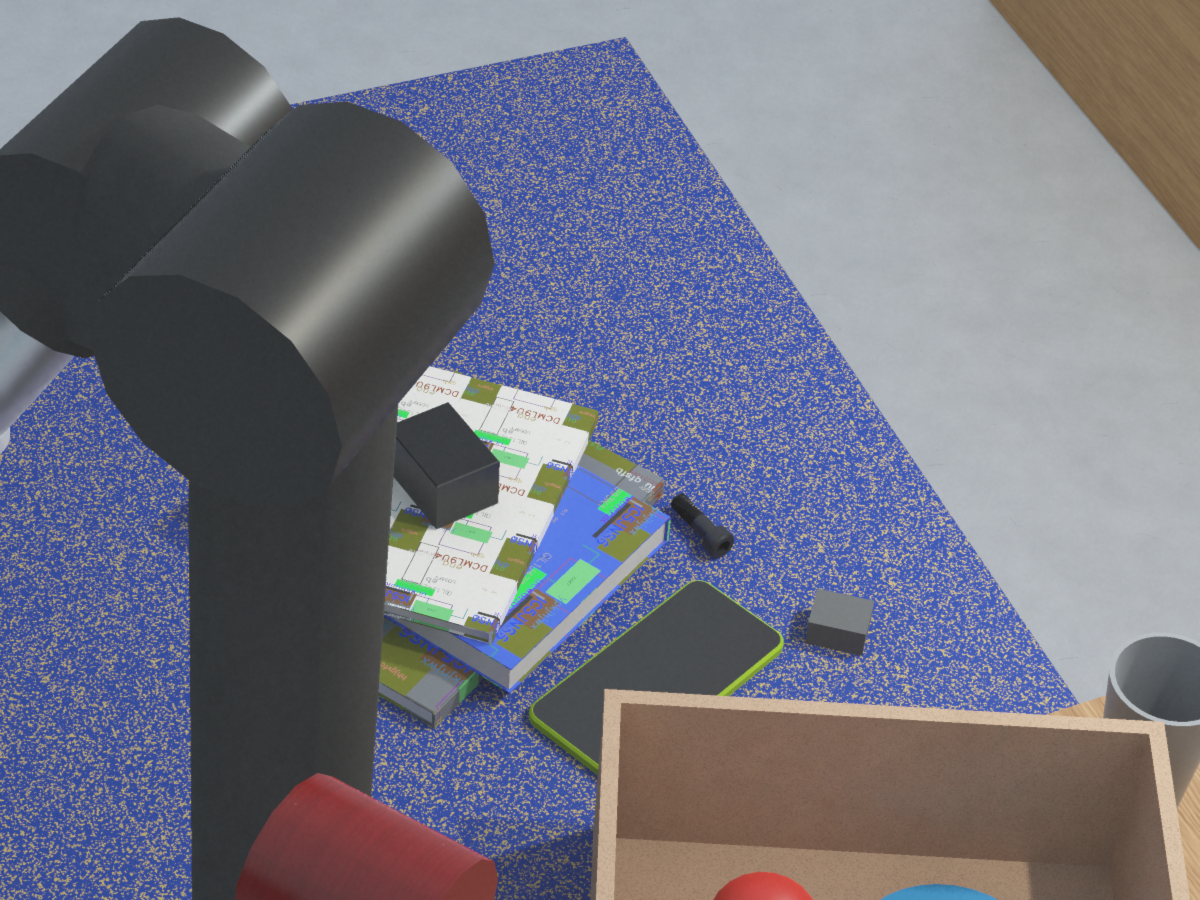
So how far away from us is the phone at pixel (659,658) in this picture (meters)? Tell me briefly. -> 1.63 meters from the camera.
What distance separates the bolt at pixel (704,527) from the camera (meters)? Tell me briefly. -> About 1.71 meters.
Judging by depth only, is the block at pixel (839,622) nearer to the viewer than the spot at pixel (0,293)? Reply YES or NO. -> NO
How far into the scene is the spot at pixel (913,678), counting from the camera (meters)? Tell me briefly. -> 1.64 meters or so.
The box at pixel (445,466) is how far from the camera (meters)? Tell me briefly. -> I'd estimate 1.64 meters.
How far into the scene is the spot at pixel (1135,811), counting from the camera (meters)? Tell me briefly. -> Somewhere near 1.49 meters.
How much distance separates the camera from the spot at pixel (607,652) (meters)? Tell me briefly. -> That's 1.64 meters.
